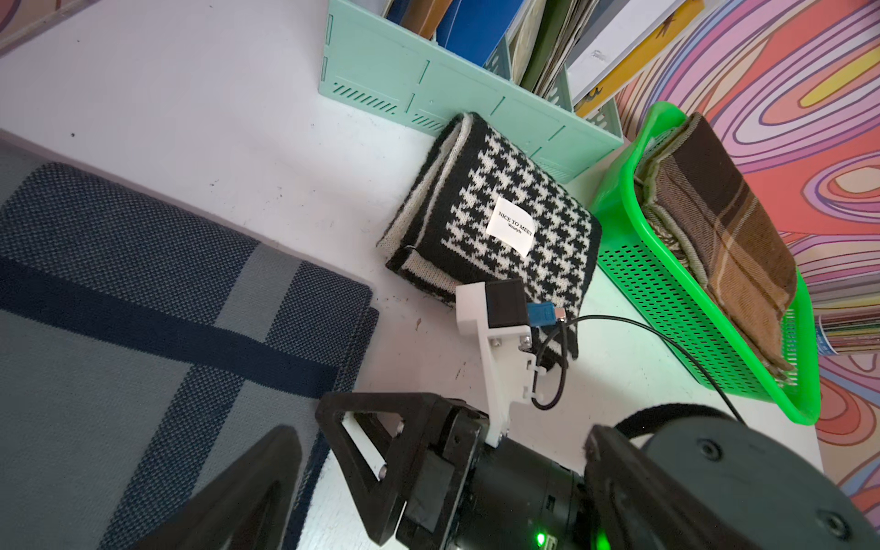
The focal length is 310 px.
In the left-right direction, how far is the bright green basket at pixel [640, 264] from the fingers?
The left/right displacement of the bright green basket at pixel [640, 264] relative to the tool tip is 23.2 centimetres right.
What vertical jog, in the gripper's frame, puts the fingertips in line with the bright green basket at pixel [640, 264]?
The gripper's vertical error to the bright green basket at pixel [640, 264], expressed in its own frame, is 6.7 centimetres down.
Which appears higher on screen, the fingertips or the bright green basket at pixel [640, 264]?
In the camera image, the bright green basket at pixel [640, 264] appears higher than the fingertips.
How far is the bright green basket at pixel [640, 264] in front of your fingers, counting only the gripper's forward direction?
Depth-wise, along the approach, the bright green basket at pixel [640, 264] lies in front of the fingers by 25.9 centimetres.
